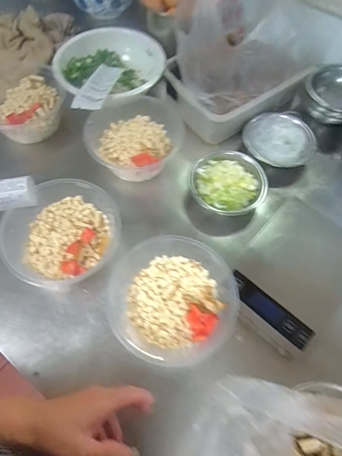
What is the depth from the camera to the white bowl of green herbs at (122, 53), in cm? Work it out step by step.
Opposite edges: (51, 65), (165, 65)
Real size parallel to the image plane ≈ 24.3 cm
Apparent size = 165 - 51 = 114 px
Focal length ≈ 310 px
Depth = focal length · real size / apparent size = 310 · 24.3 / 114 = 66.1 cm
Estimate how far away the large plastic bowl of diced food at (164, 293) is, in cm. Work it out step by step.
Opposite edges: (106, 301), (239, 301)
Real size parallel to the image plane ≈ 19.2 cm
Apparent size = 239 - 106 = 133 px
Depth = focal length · real size / apparent size = 310 · 19.2 / 133 = 44.8 cm
